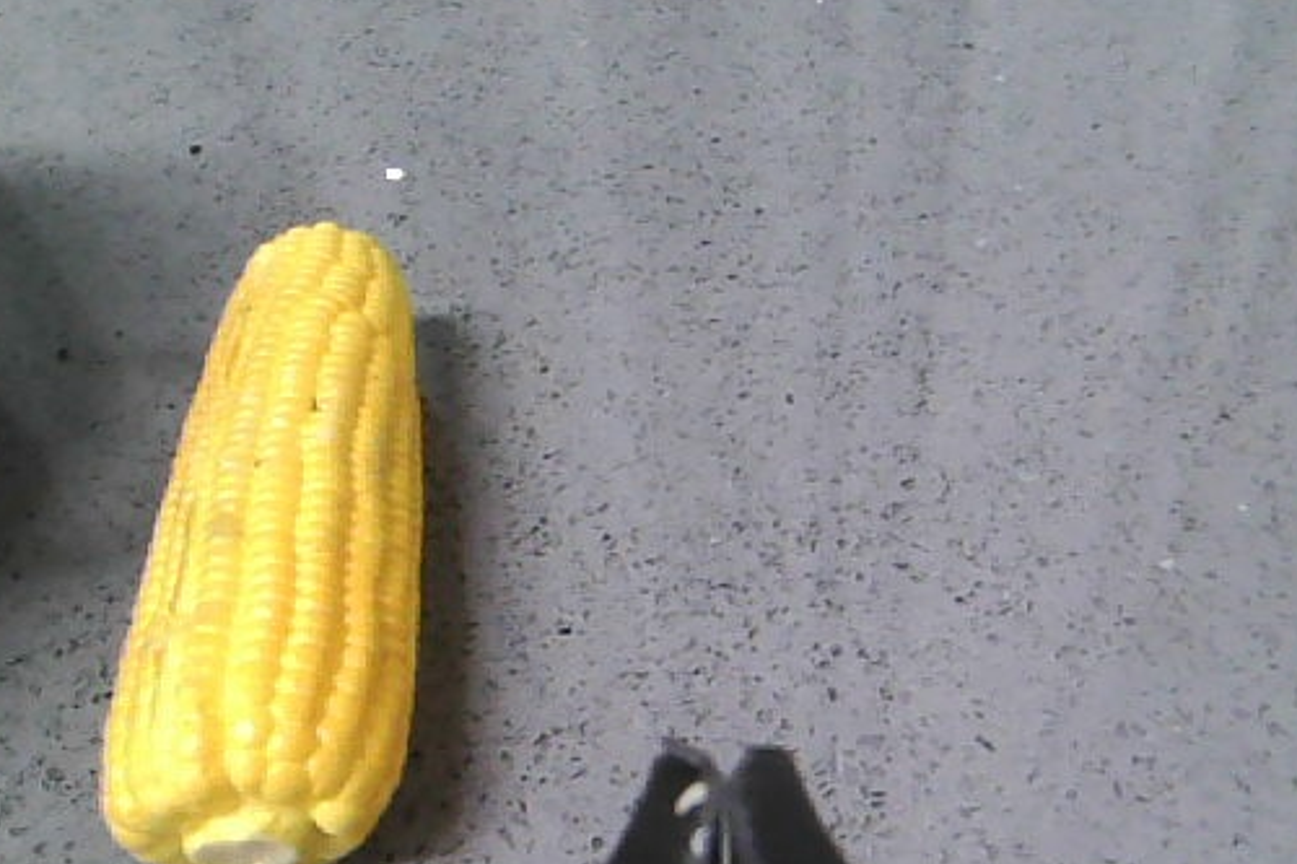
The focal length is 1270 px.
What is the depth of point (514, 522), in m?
0.296
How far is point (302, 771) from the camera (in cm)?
20.9
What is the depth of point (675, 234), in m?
0.369
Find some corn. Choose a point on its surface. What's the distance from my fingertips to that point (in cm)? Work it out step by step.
Where the fingertips would meet: pixel (728, 839), depth ~ 11.7 cm
Corn: pixel (276, 553), depth ~ 23.0 cm
Ahead = object depth - fingertip depth = 23.0 - 11.7 = 11.3 cm
Right of the fingertips ~ -8.1 cm
Down from the fingertips ~ -2.1 cm
Total distance = sqrt(ahead**2 + right**2 + down**2) = sqrt(11.3**2 + (-8.1)**2 + (-2.1)**2) = 14.1 cm
